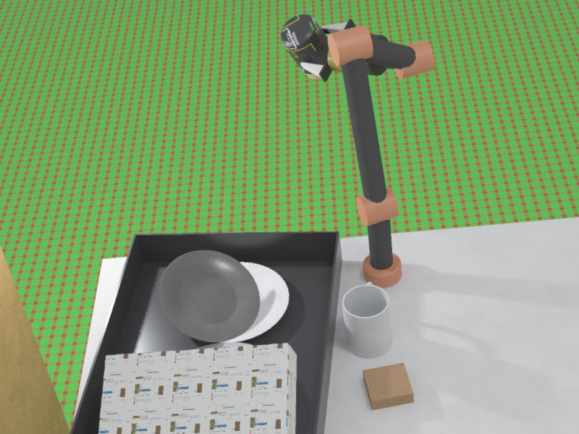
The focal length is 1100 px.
Work out how far the box at x=388, y=386 is from the camera's viewpoint. No need to be exact. Spell it out.
=> One hundred eighty-three centimetres.
Depth of the mug at x=368, y=330 from the viewer? No need to be exact. Spell it out.
=> One hundred eighty-seven centimetres.
Could you estimate how far the plate at x=209, y=296 is from the camera? No need to be exact. Spell it out.
=> Two hundred centimetres.
What's the z-distance of the jar at x=305, y=41 from the camera? No need to be exact. Spell it out.
=> Two hundred two centimetres.
Depth to the spot at x=395, y=257, please. No need to be exact. Spell it out.
=> Two hundred five centimetres.
At what distance from the camera does the spot at x=192, y=224 appear? No need to be exact. Spell it out.
=> Three hundred thirty-eight centimetres.
Compute the depth of the spot at x=215, y=296 in camera coordinates. No need to be exact. Spell it out.
=> Two hundred one centimetres.
How far does the spot at x=206, y=373 lie from the point of view of this shot? No need to be exact. Spell it out.
=> One hundred seventy-one centimetres.
